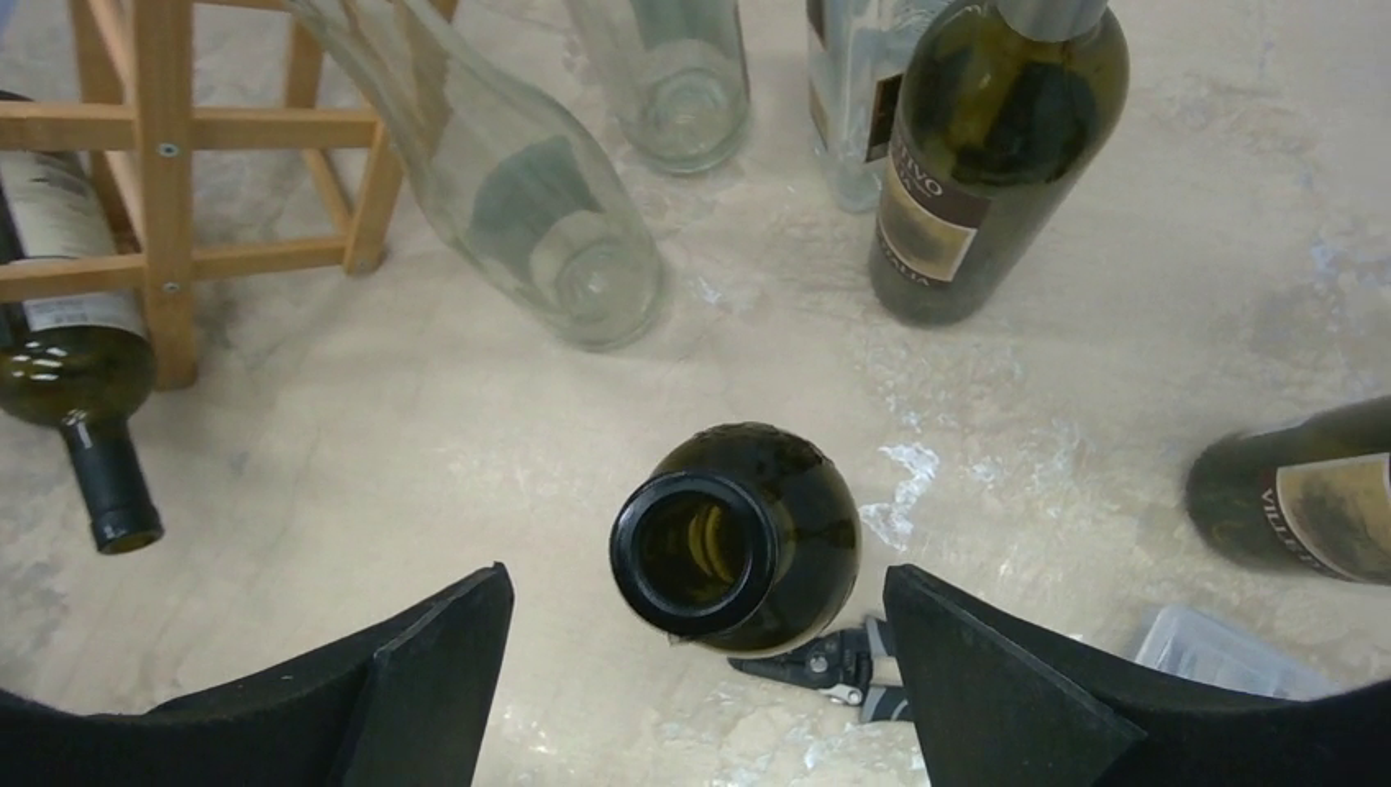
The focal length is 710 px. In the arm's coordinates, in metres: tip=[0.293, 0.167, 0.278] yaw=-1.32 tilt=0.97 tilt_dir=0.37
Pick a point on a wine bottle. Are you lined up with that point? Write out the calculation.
Wine bottle: at (1286, 491)
Going straight down, the gripper lands at: (696, 578)
Offset right in the picture ≈ 0.216 m
Offset up in the picture ≈ 0.030 m
Picture right, in the arm's axes = (cos(yaw), sin(yaw)) = (cos(-1.32), sin(-1.32)) = (0.248, -0.969)
Picture up, in the arm's axes = (-sin(yaw), cos(yaw)) = (0.969, 0.248)
Move = offset right · picture right + offset up · picture up = 0.216 · (0.248, -0.969) + 0.030 · (0.969, 0.248) = (0.083, -0.202) m
Goal = tip + move = (0.293, 0.167) + (0.083, -0.202) = (0.376, -0.035) m
Length of the move = √(0.083² + (-0.202)²) = 0.218 m
Lined up (within 0.02 m)? 0.218 ≥ 0.02, so no
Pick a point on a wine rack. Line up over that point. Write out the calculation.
Wine rack: at (136, 123)
Going straight down, the gripper lands at: (696, 578)
Offset right in the picture ≈ -0.263 m
Offset up in the picture ≈ 0.192 m
Picture right, in the arm's axes = (cos(yaw), sin(yaw)) = (cos(-1.32), sin(-1.32)) = (0.248, -0.969)
Picture up, in the arm's axes = (-sin(yaw), cos(yaw)) = (0.969, 0.248)
Move = offset right · picture right + offset up · picture up = -0.263 · (0.248, -0.969) + 0.192 · (0.969, 0.248) = (0.121, 0.302) m
Goal = tip + move = (0.293, 0.167) + (0.121, 0.302) = (0.414, 0.469) m
Length of the move = √(0.121² + 0.302²) = 0.325 m
Lined up before moving (within 0.02 m)? 0.325 ≥ 0.02, so no
